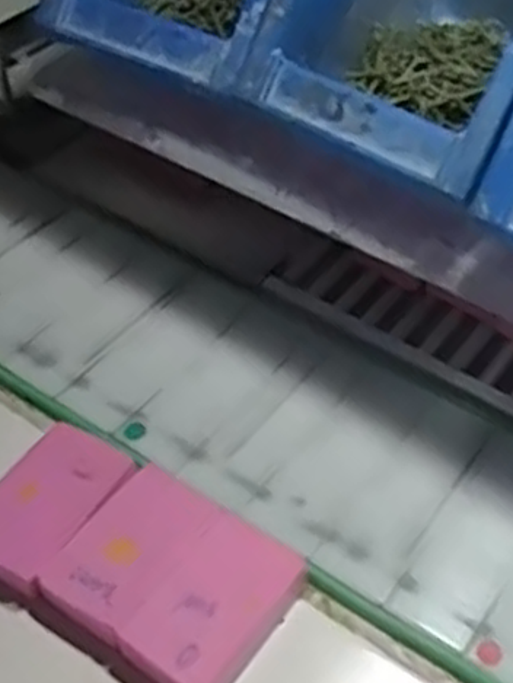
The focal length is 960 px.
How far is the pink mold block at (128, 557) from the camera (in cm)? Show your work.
Edge pixels: (178, 480), (70, 620)
Real span ≈ 7.5 cm
Apparent span = sqrt((178 - 70)^2 + (620 - 480)^2) = 177 px
Depth = focal length * real span / apparent span = 960 * 7.5 / 177 = 40.7 cm
